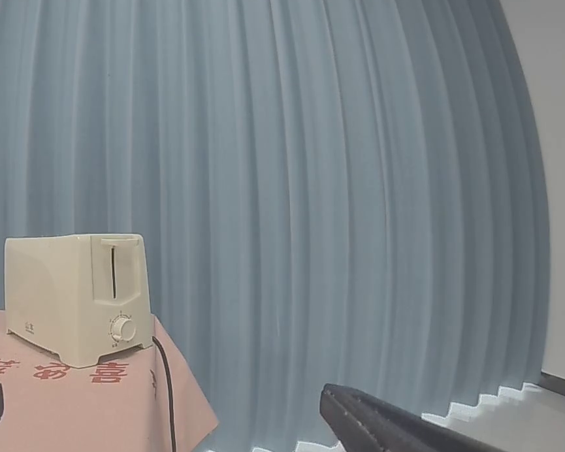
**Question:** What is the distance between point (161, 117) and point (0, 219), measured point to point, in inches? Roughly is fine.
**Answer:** My estimate is 28in.

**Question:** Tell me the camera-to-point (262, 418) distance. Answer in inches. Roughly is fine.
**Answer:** Roughly 50in.

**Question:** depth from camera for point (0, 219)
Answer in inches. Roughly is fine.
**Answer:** 37in or so.

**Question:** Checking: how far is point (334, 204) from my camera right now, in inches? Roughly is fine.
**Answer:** Depth: 55in.

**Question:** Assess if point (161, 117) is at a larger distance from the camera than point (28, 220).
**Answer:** yep

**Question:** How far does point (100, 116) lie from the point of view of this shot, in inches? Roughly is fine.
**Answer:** Approximately 43in.

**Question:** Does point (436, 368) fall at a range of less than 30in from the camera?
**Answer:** nope

